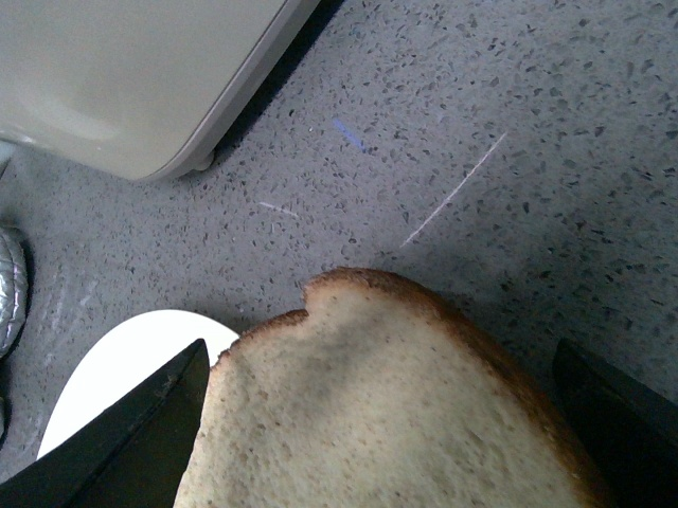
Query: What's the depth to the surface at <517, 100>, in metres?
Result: 0.118 m
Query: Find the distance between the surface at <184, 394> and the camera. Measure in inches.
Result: 3.4 in
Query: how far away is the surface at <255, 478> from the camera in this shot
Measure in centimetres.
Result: 11.0 cm
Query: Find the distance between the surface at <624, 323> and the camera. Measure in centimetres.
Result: 9.7 cm
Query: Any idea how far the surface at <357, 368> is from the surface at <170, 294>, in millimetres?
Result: 128 mm
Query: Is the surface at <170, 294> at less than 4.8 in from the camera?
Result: No
